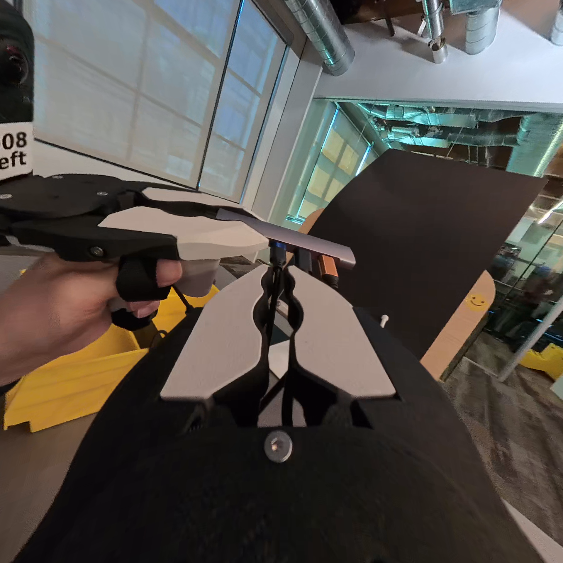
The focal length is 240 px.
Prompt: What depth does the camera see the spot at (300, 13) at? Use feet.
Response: Approximately 7.4 feet.

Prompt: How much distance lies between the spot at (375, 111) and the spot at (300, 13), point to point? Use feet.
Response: It's about 5.5 feet.

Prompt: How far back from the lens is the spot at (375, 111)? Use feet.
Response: 11.3 feet from the camera.

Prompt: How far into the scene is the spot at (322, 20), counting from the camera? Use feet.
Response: I'd say 7.6 feet.

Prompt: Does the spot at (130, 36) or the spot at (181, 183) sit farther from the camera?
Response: I'd go with the spot at (181, 183).

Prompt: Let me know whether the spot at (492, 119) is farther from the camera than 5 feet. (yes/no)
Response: Yes

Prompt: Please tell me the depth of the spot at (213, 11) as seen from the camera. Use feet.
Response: The spot at (213, 11) sits about 7.7 feet away.

